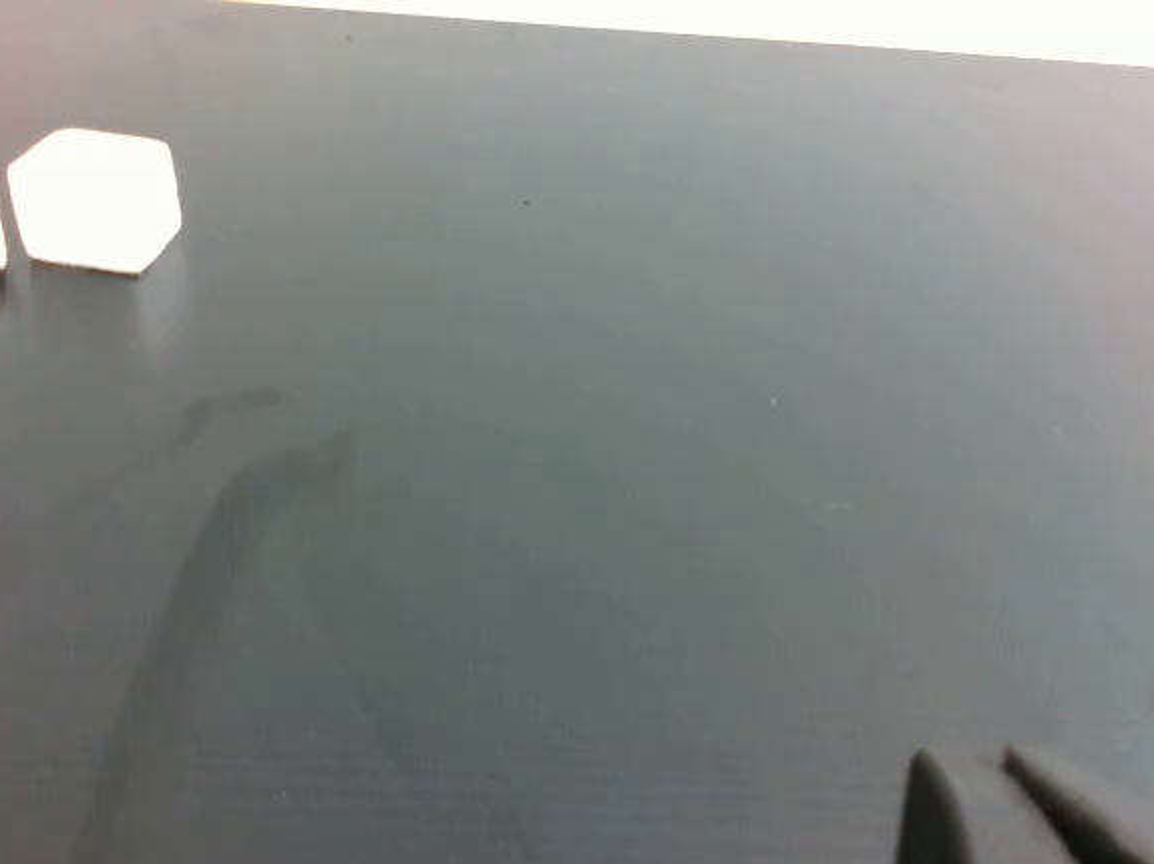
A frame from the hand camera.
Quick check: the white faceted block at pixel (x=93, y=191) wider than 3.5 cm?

yes

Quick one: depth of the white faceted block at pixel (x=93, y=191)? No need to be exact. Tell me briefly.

The distance from the camera to the white faceted block at pixel (x=93, y=191) is 37 cm.

